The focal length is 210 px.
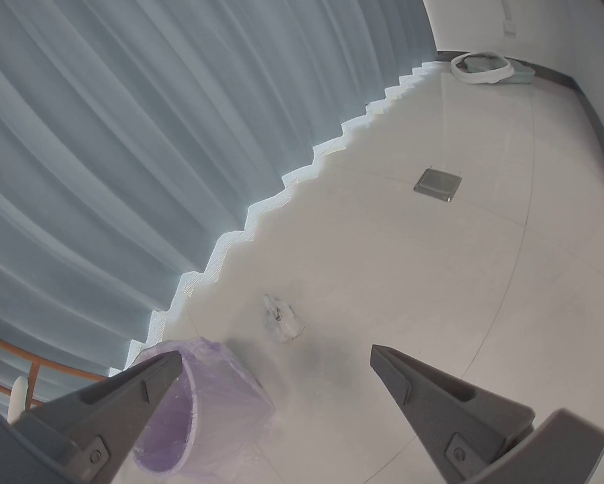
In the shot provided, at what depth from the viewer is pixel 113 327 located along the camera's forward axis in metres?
0.498

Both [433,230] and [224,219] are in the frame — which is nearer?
[433,230]

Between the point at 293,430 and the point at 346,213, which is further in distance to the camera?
the point at 346,213

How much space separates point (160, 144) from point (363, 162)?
67.5cm

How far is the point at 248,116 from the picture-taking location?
0.591 m

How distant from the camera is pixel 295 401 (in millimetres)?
363

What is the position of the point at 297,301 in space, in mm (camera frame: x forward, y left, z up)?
(512, 10, -152)

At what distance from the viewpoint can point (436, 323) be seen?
1.156ft

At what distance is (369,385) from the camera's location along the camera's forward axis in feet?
1.092

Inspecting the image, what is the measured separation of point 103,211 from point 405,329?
0.850 m

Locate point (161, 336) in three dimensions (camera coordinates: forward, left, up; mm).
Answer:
(620, 525, -356)

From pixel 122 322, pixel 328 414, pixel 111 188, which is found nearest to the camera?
pixel 328 414

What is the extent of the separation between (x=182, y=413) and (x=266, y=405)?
16.6cm

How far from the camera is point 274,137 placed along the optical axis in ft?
2.263

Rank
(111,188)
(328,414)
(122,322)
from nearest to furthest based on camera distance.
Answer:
1. (328,414)
2. (111,188)
3. (122,322)

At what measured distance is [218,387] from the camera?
0.791 ft

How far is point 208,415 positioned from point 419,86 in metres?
1.548

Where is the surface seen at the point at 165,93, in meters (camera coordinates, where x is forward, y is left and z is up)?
(0.416, 0.357, 0.415)

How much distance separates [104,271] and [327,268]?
65.9 centimetres

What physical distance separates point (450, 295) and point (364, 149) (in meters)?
0.635

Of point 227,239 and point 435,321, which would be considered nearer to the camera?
point 435,321

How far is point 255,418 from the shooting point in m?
0.268

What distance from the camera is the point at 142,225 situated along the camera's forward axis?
495 mm
